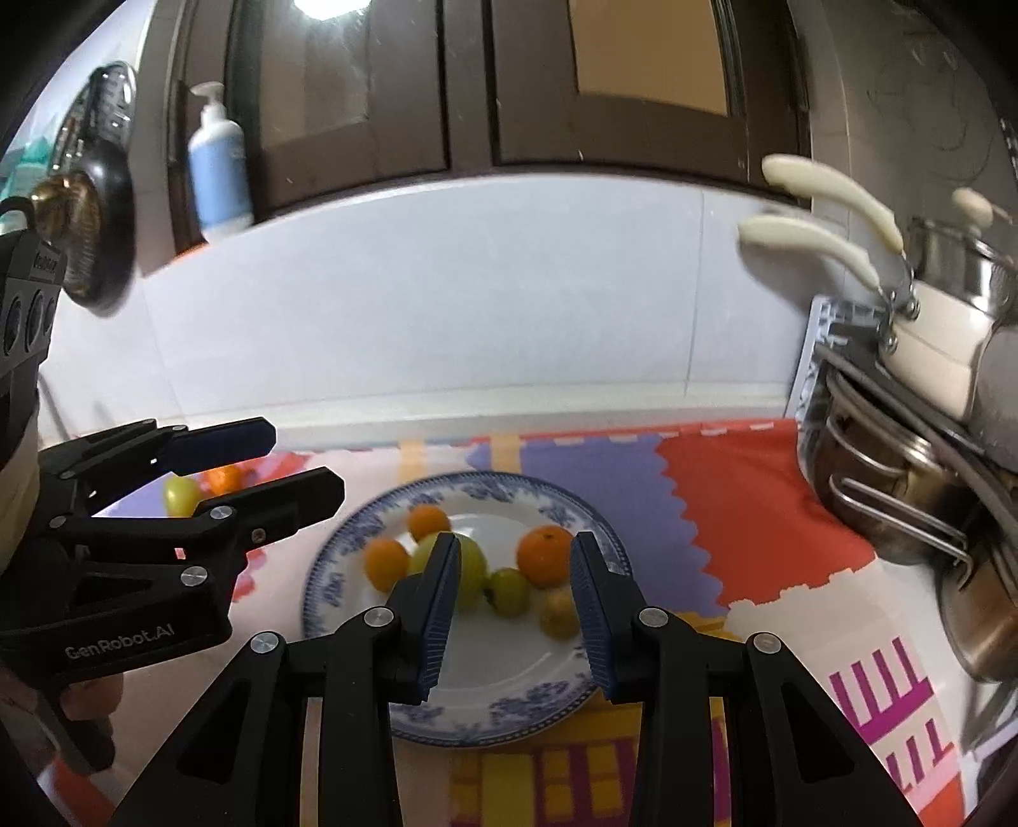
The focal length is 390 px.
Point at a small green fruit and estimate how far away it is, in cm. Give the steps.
Location: (509, 591)
Endpoints: (485, 593), (530, 593)
Apparent span = 530 − 485 = 45 px
Actual span ≈ 2.6 cm
Depth = focal length × actual span ÷ apparent span = 390 × 2.6 ÷ 45 = 22.5 cm
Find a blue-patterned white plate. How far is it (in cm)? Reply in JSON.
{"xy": [509, 706], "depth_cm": 16.9}
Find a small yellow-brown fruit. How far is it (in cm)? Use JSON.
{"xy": [558, 611], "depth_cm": 20.8}
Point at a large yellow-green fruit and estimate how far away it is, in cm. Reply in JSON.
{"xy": [471, 564], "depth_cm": 21.6}
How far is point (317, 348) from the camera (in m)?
0.33
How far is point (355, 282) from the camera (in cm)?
29.8
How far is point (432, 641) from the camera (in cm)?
7.7
